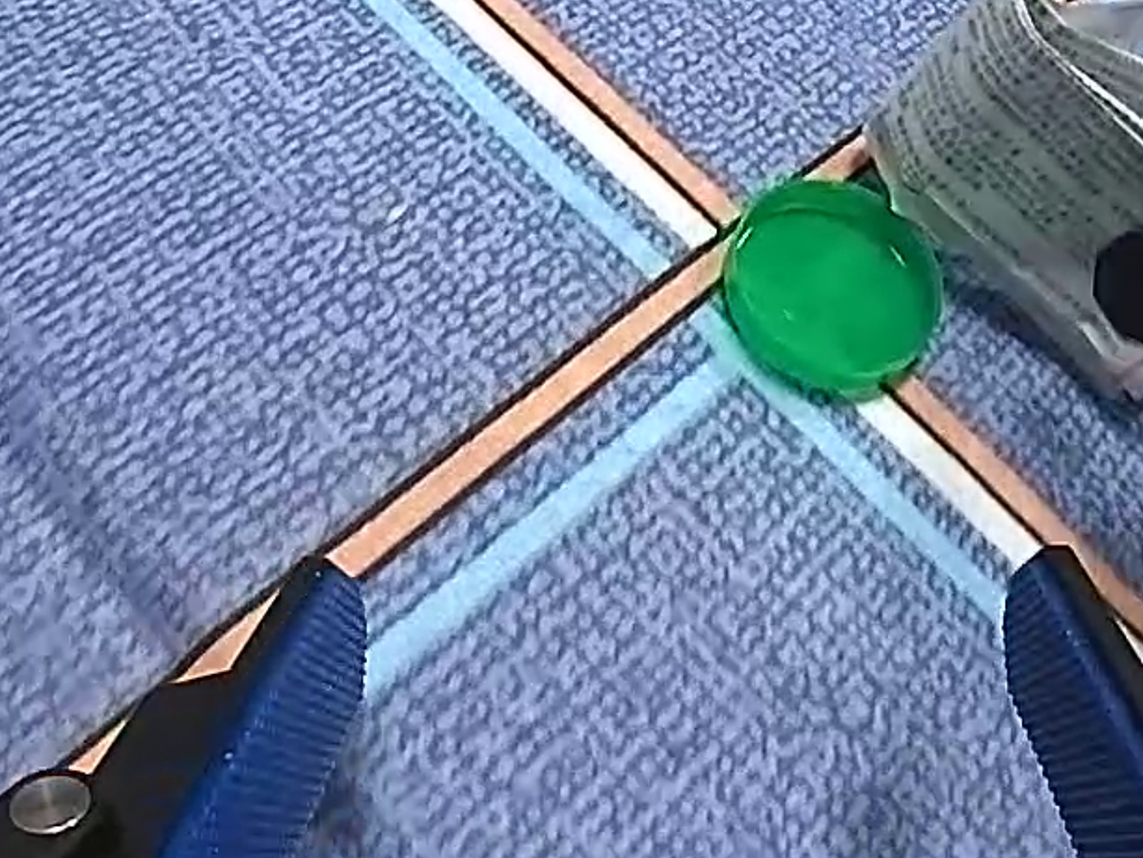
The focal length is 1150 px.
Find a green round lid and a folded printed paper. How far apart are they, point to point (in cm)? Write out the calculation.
Green round lid: pixel (833, 283), depth ≈ 19.7 cm
Folded printed paper: pixel (1052, 162), depth ≈ 17.9 cm
Difference in the image plane ≈ 3.9 cm
Depth difference = 19.7 - 17.9 = 1.8 cm
Straight-line distance = sqrt(difference in the image plane^2 + depth difference^2) = sqrt(3.9^2 + 1.8^2) = 4.3 cm
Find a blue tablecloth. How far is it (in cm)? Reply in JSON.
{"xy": [19, 162], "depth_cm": 17.0}
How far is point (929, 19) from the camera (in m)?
0.240
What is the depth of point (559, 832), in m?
0.143
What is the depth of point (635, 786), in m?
0.148
